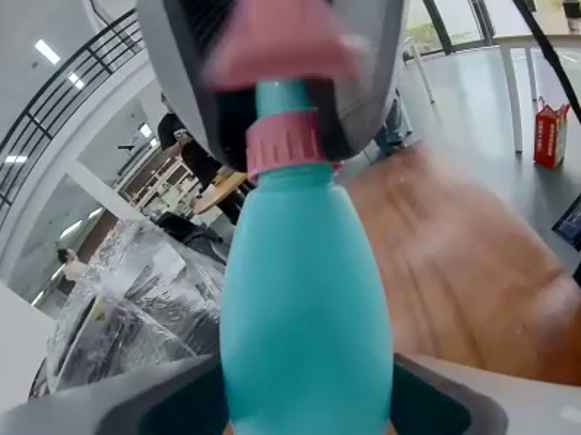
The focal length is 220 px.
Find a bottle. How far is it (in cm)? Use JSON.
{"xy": [304, 330], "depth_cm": 5.6}
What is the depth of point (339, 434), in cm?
5.6
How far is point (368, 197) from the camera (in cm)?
48.3
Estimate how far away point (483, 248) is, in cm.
26.9
